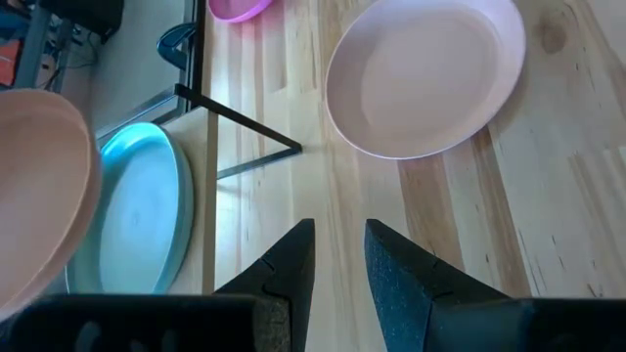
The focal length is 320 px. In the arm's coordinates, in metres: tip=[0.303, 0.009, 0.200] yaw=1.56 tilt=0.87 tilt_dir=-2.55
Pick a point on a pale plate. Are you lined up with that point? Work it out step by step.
Pale plate: pixel (424, 67)
Spot straight below the gripper: (463, 265)
Error right in the picture ≈ -0.007 m
Error up in the picture ≈ 0.202 m
Picture right, in the arm's axes = (cos(yaw), sin(yaw)) = (cos(1.56), sin(1.56)) = (0.011, 1.000)
Picture up, in the arm's axes = (-sin(yaw), cos(yaw)) = (-1.000, 0.011)
Move = error right · picture right + error up · picture up = -0.007 · (0.011, 1.000) + 0.202 · (-1.000, 0.011) = (-0.202, -0.005) m
Goal = tip + move = (0.303, 0.009) + (-0.202, -0.005) = (0.101, 0.004) m
Length of the move = √((-0.202)² + (-0.005)²) = 0.202 m
Lined up (within 0.02 m)? 0.202 ≥ 0.02, so no
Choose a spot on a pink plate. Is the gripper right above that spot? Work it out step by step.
Pink plate: pixel (49, 153)
Spot straight below the gripper: (463, 265)
Error right in the picture ≈ -0.248 m
Error up in the picture ≈ 0.082 m
Picture right, in the arm's axes = (cos(yaw), sin(yaw)) = (cos(1.56), sin(1.56)) = (0.011, 1.000)
Picture up, in the arm's axes = (-sin(yaw), cos(yaw)) = (-1.000, 0.011)
Move = error right · picture right + error up · picture up = -0.248 · (0.011, 1.000) + 0.082 · (-1.000, 0.011) = (-0.085, -0.247) m
Goal = tip + move = (0.303, 0.009) + (-0.085, -0.247) = (0.218, -0.238) m
Length of the move = √((-0.085)² + (-0.247)²) = 0.261 m
Lined up (within 0.02 m)? 0.261 ≥ 0.02, so no
